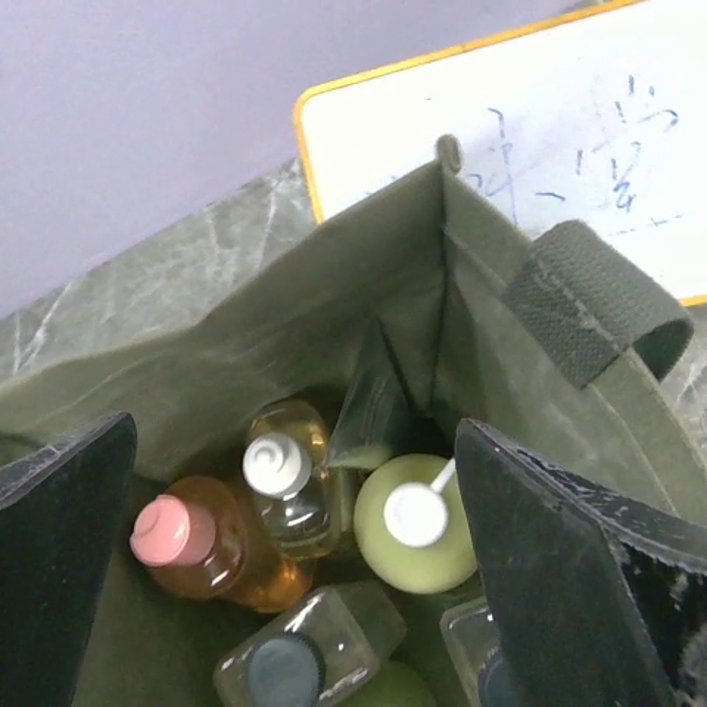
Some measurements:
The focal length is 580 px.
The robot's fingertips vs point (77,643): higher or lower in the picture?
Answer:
higher
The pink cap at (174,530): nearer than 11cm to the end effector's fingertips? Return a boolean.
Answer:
false
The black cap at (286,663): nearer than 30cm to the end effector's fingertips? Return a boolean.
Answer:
true
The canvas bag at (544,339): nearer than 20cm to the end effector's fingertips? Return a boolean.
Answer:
true
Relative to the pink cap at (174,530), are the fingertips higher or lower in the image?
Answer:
higher
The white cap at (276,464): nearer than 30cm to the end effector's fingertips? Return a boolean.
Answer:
true
